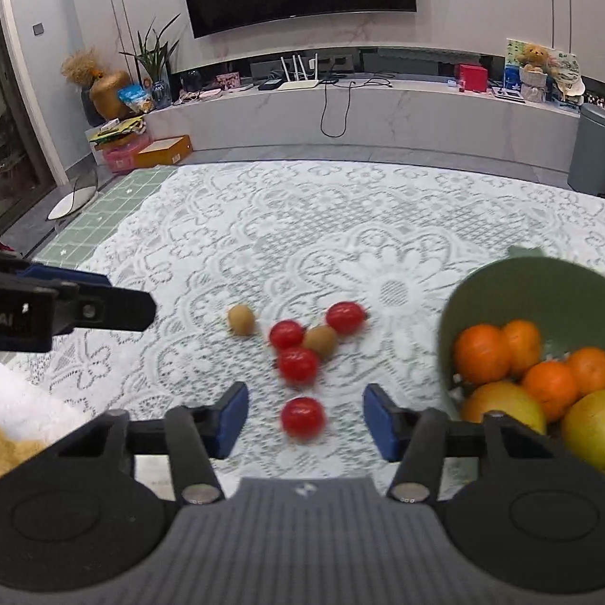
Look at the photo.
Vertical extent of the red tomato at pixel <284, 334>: 2 cm
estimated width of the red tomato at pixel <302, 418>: 3 cm
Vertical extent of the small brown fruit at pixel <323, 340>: 2 cm
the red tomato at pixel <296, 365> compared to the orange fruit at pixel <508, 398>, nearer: the orange fruit
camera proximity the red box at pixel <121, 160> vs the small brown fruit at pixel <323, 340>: the small brown fruit
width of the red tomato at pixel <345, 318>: 3 cm
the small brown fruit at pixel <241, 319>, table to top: 2 cm
